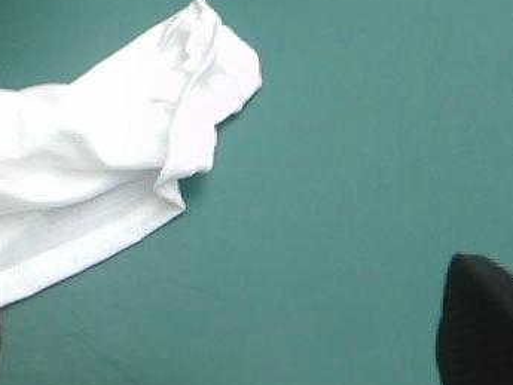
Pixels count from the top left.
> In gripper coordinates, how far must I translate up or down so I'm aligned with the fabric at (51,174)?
4.1 inches down
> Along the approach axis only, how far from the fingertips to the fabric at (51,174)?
10.4 inches
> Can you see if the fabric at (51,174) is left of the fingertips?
yes
